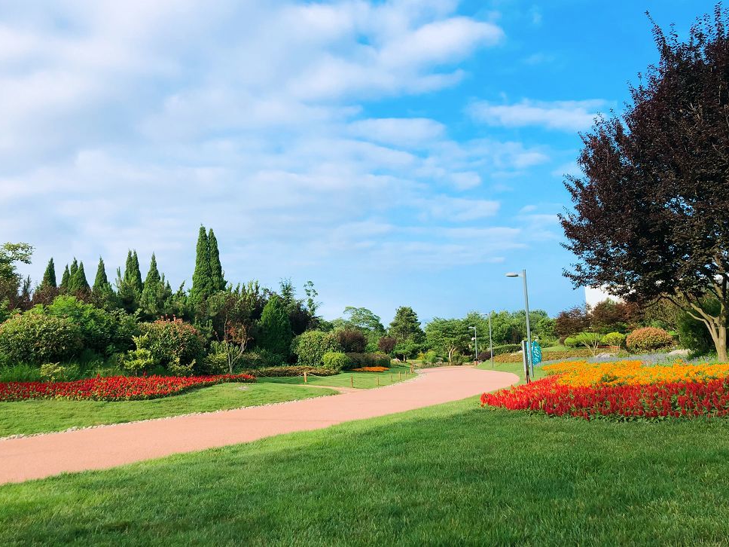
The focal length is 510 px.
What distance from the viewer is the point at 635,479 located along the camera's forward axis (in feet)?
14.2

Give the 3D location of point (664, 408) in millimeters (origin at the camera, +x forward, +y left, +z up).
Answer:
(7375, -4309, -1942)

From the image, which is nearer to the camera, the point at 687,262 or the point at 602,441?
the point at 602,441

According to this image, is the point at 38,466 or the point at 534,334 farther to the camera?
the point at 534,334

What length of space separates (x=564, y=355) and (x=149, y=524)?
36.4 meters

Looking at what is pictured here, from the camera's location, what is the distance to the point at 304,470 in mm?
5542

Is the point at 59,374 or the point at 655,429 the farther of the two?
the point at 59,374

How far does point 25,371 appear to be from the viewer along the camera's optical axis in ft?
49.3

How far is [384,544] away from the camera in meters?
3.32

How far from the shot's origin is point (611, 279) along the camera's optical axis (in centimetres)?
1501

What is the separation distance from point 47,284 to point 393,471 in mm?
38377

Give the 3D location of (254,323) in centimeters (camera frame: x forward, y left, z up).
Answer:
(3192, 682, -312)

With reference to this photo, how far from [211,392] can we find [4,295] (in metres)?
14.4

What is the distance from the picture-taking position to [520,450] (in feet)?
19.0

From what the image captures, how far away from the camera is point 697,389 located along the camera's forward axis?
26.1ft

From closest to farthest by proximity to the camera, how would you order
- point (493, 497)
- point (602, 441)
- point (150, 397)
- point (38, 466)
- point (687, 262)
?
point (493, 497)
point (602, 441)
point (38, 466)
point (687, 262)
point (150, 397)

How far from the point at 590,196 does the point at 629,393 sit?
833 centimetres

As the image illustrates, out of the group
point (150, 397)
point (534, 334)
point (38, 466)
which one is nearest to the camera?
point (38, 466)

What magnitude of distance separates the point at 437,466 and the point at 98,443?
707cm

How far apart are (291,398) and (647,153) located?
12.6m

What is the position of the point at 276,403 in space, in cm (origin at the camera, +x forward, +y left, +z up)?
(1564, 268, -396)

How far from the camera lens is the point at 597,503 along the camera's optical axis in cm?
383

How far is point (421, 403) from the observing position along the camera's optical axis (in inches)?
564
